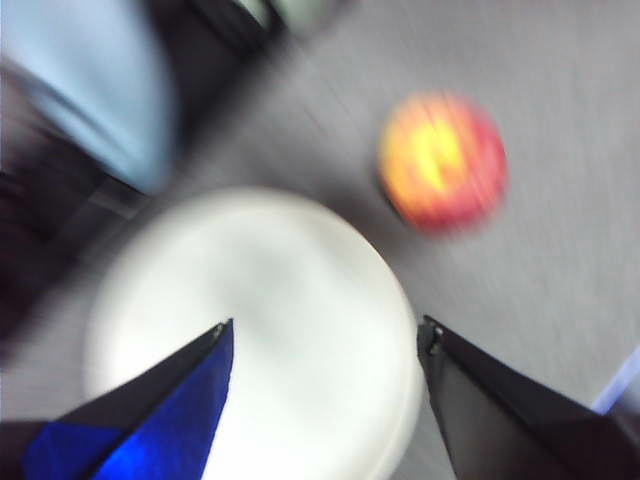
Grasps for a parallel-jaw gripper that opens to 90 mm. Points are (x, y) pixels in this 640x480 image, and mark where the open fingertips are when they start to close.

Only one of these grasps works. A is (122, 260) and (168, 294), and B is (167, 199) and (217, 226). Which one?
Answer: A

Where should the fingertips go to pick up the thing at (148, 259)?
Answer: [[116, 262], [167, 310]]

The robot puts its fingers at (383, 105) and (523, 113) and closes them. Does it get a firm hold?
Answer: No

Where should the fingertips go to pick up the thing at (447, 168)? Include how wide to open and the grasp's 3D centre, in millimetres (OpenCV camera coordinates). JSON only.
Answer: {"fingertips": [[370, 168], [513, 186]], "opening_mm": 90, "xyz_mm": [72, -41, 292]}

